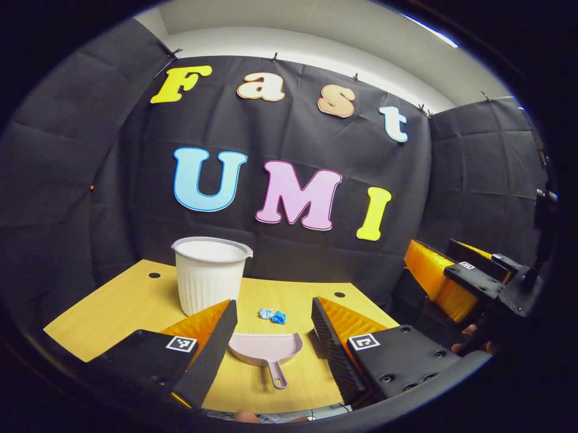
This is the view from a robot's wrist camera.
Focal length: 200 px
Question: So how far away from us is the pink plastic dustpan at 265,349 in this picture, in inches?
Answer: around 15.2 inches

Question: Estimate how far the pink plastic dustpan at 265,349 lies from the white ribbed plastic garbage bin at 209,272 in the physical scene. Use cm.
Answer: around 27.9 centimeters

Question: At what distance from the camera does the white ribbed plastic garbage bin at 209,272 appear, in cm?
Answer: around 42.1 centimeters

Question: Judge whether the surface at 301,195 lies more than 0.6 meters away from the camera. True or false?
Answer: true

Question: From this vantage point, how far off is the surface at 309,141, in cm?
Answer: around 81.3 centimeters

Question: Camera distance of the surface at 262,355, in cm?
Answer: around 36.1 centimeters

